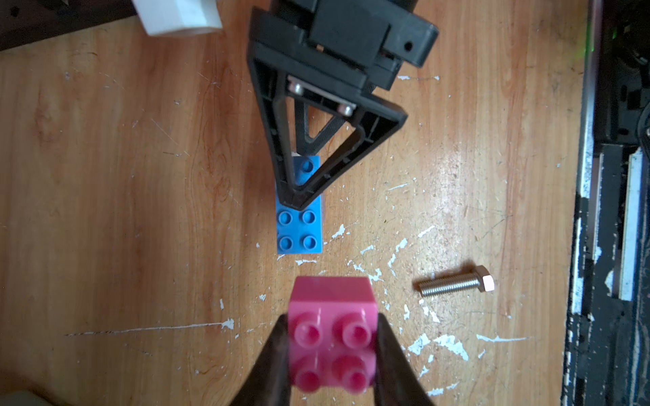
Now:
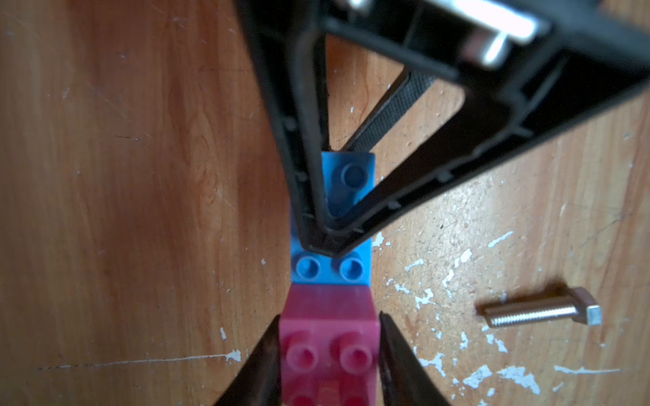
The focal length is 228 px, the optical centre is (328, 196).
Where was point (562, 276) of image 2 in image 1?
[472, 260]
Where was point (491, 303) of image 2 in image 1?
[423, 280]
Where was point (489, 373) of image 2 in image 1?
[427, 341]
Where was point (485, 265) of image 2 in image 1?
[417, 251]
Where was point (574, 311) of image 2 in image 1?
[477, 282]
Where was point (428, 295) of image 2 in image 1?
[377, 274]
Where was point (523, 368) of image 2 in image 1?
[453, 337]
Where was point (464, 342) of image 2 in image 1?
[407, 313]
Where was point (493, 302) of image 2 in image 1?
[425, 279]
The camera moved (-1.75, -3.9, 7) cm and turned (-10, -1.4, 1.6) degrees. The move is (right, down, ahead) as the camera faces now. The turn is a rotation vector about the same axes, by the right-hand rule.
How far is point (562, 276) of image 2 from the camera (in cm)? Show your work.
In image 1: (472, 260)
Lens distortion: small
Without the rotation = (472, 260) rotated by (10, 1.4, -1.6) degrees = (476, 215)
Parallax in x = 476 - 562 = -86 px
Pixels from centre = 476 - 328 = 148 px
Depth = (focal length × move right - pixels from centre × move ahead) / parallax = (228 × (-1.75) - 148 × 7) / (-86) = (-399 - 1036) / (-86) = -1435 / (-86) = 16.7 cm
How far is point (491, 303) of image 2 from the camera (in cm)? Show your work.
In image 1: (423, 280)
Lens distortion: small
Without the rotation = (423, 280) rotated by (10, 1.4, -1.6) degrees = (427, 235)
Parallax in y = 235 - 303 = -68 px
Pixels from centre = 235 - 196 = 39 px
Depth = (focal length × move down - pixels from centre × move ahead) / parallax = (228 × (-3.9) - 39 × 7) / (-68) = (-889.2 - 273) / (-68) = -1162.2 / (-68) = 17.1 cm
